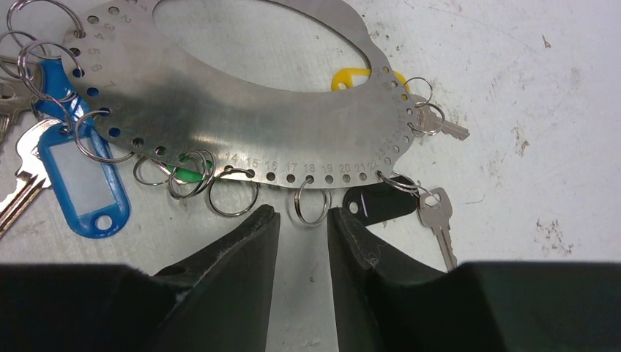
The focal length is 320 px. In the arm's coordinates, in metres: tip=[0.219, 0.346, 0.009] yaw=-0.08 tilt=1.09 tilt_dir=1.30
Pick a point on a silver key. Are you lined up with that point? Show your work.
Silver key: at (436, 214)
Where the gripper would land if it went straight down: (296, 215)
Error right in the image ~ 0.086 m
Error up in the image ~ 0.002 m
Image right, in the arm's axes = (cos(yaw), sin(yaw)) = (cos(-0.08), sin(-0.08)) = (0.997, -0.080)
Image up, in the arm's axes = (-sin(yaw), cos(yaw)) = (0.080, 0.997)
Move = error right * image right + error up * image up = 0.086 * (0.997, -0.080) + 0.002 * (0.080, 0.997) = (0.086, -0.005) m
New position = tip + move = (0.219, 0.346) + (0.086, -0.005) = (0.305, 0.341) m
Length of the move = sqrt(0.086**2 + (-0.005)**2) = 0.086 m
Lined up (within 0.02 m)? 0.086 >= 0.02, so no
